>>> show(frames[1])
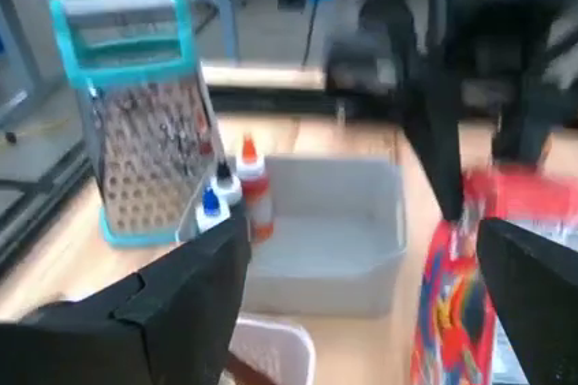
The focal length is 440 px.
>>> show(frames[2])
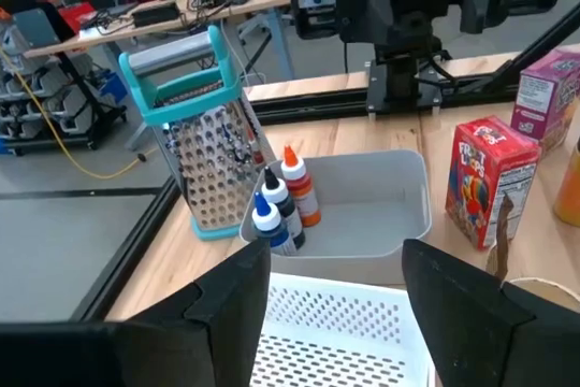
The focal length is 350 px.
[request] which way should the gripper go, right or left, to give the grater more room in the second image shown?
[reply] Right
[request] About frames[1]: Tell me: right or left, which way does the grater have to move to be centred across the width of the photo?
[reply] Right
